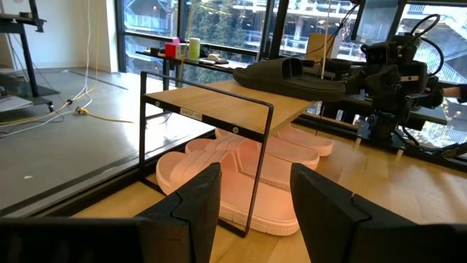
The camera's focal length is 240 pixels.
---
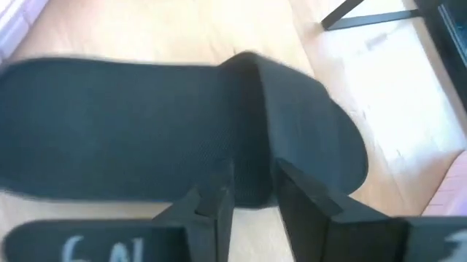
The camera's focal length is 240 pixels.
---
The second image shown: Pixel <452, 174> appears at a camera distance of 262 mm.
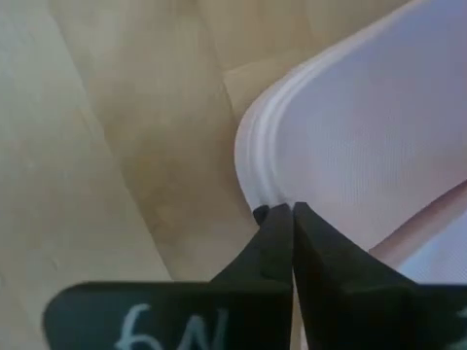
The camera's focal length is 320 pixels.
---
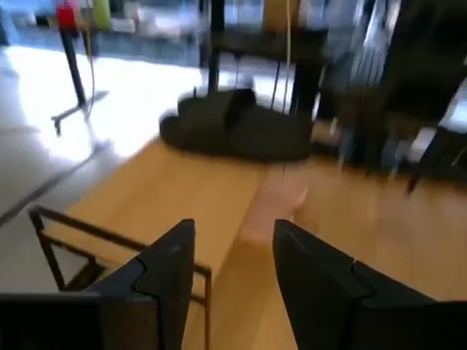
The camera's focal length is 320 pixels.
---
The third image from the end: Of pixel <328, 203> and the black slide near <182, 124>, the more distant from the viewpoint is the black slide near <182, 124>.
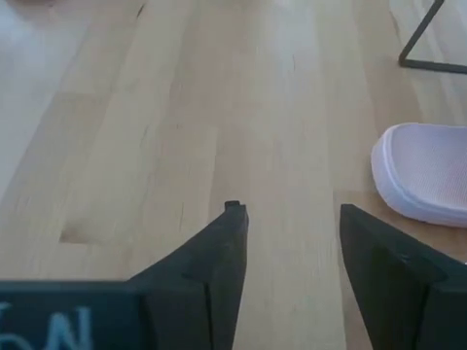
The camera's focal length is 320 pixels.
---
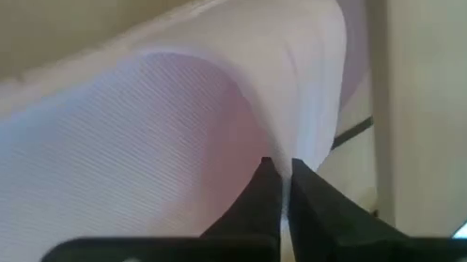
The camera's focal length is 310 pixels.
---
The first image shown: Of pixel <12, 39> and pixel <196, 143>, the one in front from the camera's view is pixel <196, 143>.
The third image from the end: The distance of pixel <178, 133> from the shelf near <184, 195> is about 113 mm.
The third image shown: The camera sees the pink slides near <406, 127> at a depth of 148 mm.
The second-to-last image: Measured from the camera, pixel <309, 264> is 209 mm away.
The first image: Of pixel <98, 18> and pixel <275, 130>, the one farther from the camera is pixel <98, 18>.
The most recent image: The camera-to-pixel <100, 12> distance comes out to 192 mm.
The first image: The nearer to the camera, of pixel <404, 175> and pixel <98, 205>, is pixel <98, 205>.
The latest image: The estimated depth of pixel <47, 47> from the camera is 184 mm.
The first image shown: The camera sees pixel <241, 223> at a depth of 322 mm.
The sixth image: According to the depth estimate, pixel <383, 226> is 63 mm from the camera.
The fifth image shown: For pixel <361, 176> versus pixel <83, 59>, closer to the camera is pixel <361, 176>.
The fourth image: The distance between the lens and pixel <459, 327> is 38 mm.
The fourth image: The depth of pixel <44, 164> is 2248 mm.
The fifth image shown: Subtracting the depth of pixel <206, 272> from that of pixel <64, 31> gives 257 mm.
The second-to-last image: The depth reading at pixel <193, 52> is 315 mm.
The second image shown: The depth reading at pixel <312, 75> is 216 mm.
